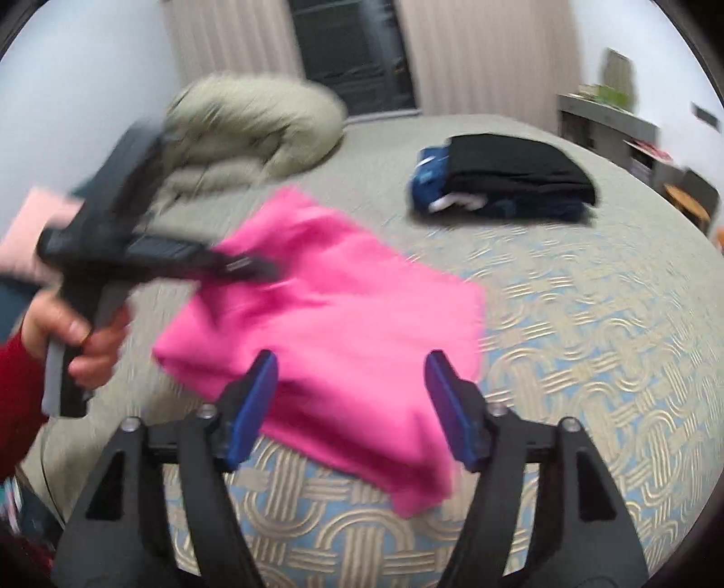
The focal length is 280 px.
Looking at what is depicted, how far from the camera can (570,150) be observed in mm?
620

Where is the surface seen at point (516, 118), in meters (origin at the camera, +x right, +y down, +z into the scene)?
(1.415, -1.410, 1.727)

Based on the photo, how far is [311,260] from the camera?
0.748 feet

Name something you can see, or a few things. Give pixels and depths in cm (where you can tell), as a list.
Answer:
- rolled quilt (254, 122): 69.4 cm
- pink pants (344, 317)
- curtain (489, 54)
- bed (588, 326)
- dark window (353, 50)

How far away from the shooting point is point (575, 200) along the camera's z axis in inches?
12.38

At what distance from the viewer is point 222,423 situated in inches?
2.85

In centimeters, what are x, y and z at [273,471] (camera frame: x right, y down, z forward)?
(-6.1, 15.1, 18.2)

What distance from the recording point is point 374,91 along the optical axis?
74.00 inches

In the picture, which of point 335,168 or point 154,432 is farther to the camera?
point 335,168

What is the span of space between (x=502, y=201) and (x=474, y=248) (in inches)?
4.01

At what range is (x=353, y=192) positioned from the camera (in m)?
0.581

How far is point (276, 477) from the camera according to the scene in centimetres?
17.8

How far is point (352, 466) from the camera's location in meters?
0.174

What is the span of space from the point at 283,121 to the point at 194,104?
0.358 metres

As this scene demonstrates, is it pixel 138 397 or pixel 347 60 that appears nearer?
pixel 138 397

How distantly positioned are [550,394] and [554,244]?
0.238m

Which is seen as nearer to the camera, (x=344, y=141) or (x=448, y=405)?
(x=448, y=405)

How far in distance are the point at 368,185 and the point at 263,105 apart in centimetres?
44.5
